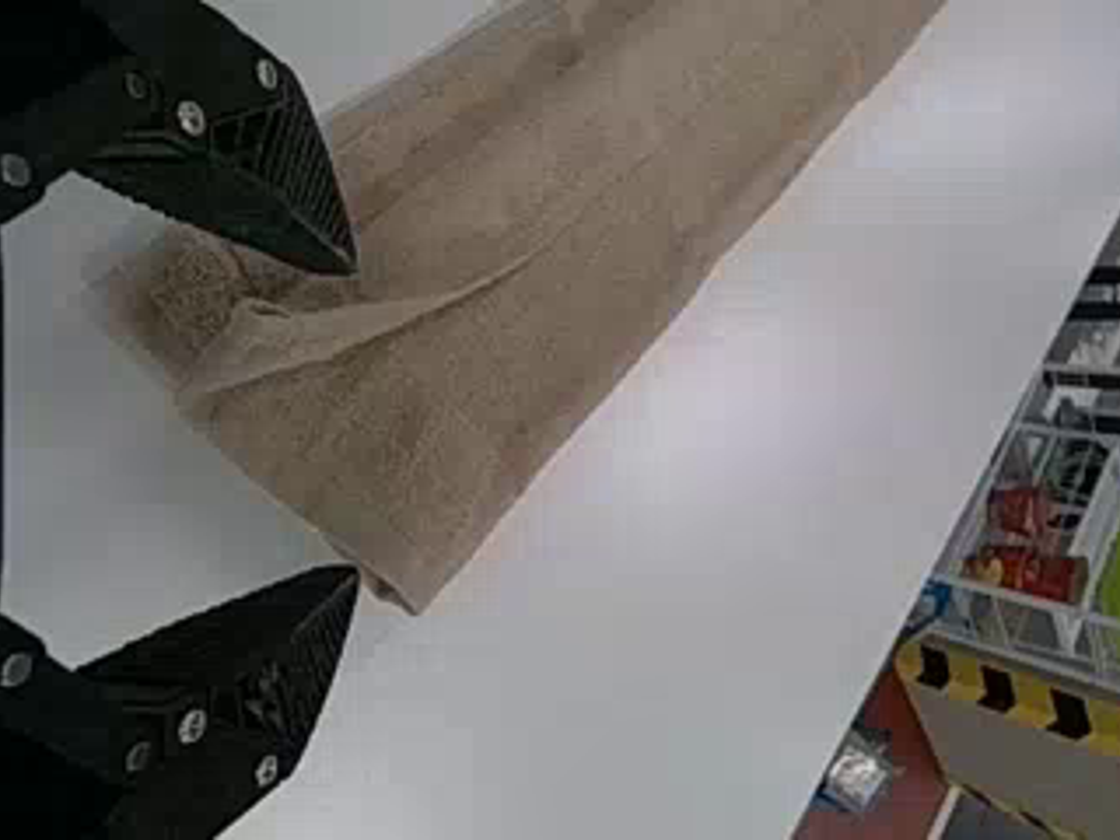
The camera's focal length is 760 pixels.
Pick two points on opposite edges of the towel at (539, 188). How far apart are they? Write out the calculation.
Physical span ≈ 15.7 cm
Endpoints: (403, 71), (678, 309)
Apparent span = √((678 − 403)² + (309 − 71)²) = 364 px
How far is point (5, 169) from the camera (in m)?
0.107
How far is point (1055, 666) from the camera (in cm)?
170.2
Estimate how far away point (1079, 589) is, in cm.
161.6
